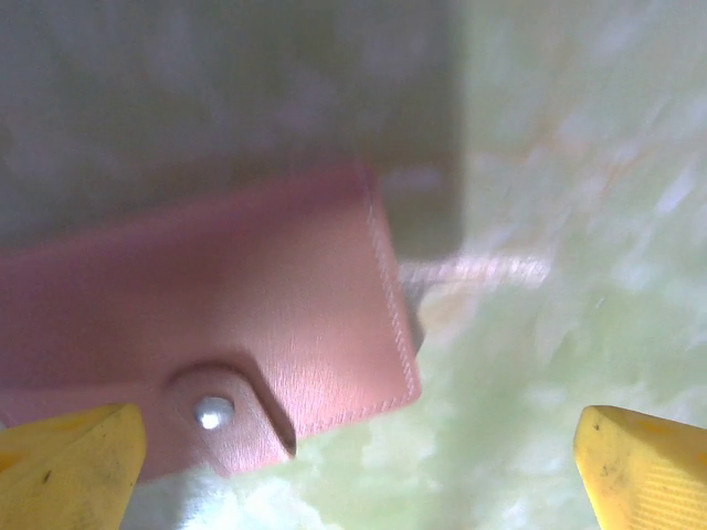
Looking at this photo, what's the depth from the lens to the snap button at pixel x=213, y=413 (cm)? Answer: 11.1
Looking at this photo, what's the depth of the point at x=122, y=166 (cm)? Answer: 10.3
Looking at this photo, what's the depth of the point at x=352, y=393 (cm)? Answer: 11.8
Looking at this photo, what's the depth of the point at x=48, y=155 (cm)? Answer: 10.0
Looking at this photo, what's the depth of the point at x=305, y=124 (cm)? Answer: 10.6
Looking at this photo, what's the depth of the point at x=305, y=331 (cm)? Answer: 10.6
